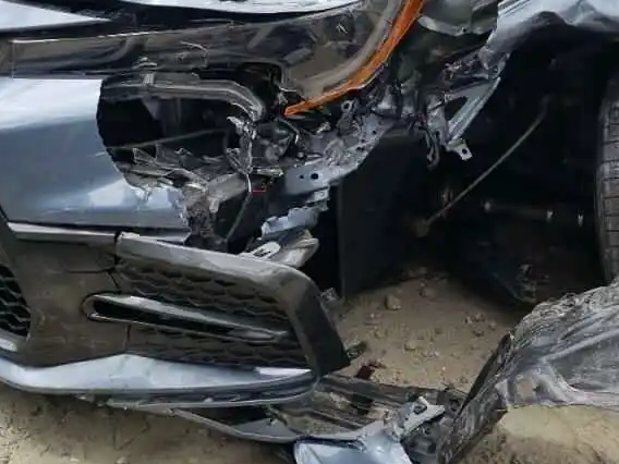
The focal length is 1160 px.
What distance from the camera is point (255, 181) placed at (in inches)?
82.1

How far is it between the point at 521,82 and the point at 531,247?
48cm

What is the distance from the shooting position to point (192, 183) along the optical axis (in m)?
2.02

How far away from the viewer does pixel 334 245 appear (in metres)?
2.25

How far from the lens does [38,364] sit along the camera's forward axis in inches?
84.1

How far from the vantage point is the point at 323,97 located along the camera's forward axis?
6.68 ft

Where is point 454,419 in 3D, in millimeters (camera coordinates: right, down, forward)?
(251, 321, 2015)

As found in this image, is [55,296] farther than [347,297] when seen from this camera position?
No

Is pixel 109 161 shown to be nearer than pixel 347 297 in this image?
Yes

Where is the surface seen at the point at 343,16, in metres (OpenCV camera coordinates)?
(0.06, -0.37, 1.99)

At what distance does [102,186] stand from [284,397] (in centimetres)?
49

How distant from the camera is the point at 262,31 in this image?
1.96 metres

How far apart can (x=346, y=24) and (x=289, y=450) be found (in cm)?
80

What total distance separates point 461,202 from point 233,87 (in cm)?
75

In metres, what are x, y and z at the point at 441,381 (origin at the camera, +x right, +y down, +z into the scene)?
(0.29, 0.32, 2.53)

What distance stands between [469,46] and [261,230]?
503mm

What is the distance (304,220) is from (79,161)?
0.44m

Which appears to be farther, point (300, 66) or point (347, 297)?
point (347, 297)

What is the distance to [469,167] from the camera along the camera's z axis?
2443 millimetres

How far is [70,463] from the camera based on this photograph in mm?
2261

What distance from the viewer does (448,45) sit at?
2068 mm
